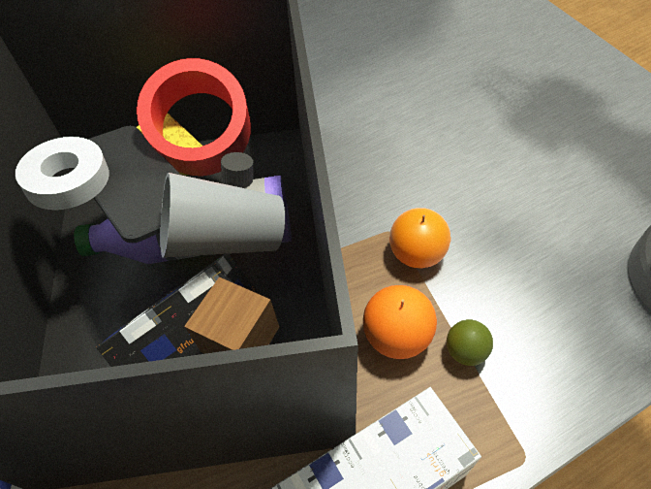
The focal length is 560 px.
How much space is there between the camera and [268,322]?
41.3cm

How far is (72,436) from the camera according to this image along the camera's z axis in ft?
1.24

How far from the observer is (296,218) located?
63.2cm

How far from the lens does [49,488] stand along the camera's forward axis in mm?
482

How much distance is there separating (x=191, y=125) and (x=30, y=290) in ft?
0.87

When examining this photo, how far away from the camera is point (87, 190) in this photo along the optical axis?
18.65 inches

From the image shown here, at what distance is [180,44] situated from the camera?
587 millimetres

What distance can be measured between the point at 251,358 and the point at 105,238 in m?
0.28

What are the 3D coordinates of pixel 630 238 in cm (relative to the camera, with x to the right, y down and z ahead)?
(32.9, -0.7, 60.5)

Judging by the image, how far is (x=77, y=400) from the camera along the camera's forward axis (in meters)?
0.33

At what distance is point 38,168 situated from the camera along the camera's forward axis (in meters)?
0.48

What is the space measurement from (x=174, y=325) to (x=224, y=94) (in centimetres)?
23.9

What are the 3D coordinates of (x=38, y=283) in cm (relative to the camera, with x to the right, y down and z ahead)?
(-29.0, 4.0, 56.4)

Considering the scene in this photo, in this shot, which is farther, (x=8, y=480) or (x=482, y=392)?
(x=482, y=392)

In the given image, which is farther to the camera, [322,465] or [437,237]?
[437,237]

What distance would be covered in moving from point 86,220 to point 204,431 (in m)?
0.34

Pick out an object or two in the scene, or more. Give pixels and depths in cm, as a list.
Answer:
- cube (232,319): 39.3 cm
- ball (470,342): 50.2 cm
